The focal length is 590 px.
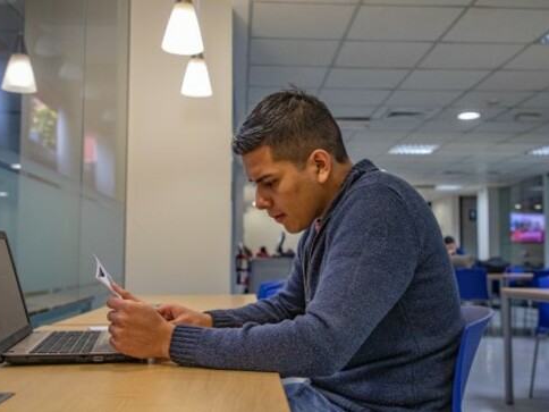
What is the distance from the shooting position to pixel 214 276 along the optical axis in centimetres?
361

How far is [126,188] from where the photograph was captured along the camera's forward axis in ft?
11.8

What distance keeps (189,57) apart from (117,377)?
2.83 meters

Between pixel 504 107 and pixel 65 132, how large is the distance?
504 cm

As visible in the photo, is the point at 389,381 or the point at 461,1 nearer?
the point at 389,381

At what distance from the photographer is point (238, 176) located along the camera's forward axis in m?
8.57

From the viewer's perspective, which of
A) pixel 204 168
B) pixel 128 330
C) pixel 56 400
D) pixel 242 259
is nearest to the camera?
pixel 56 400

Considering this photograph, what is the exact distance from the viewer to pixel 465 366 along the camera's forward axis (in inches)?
45.8

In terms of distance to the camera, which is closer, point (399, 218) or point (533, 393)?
point (399, 218)

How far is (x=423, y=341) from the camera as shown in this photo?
115 centimetres

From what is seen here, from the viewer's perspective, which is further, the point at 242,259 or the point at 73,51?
the point at 242,259

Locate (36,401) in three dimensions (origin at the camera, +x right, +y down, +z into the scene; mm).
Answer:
(-336, 276, 838)

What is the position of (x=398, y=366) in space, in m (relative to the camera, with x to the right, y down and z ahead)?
(0.24, 0.31, 1.15)

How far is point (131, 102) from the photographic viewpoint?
3638 mm

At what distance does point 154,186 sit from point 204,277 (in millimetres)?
633

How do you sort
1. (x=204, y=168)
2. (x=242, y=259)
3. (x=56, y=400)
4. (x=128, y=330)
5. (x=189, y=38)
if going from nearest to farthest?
1. (x=56, y=400)
2. (x=128, y=330)
3. (x=189, y=38)
4. (x=204, y=168)
5. (x=242, y=259)

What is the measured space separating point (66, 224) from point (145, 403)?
6.40 feet

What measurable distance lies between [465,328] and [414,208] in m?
0.25

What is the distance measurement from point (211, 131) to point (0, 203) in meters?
1.97

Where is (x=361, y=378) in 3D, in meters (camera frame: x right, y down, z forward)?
(0.17, 0.34, 1.17)

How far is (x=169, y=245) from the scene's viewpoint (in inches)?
142

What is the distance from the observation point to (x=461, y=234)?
56.9ft

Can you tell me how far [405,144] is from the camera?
8726 mm
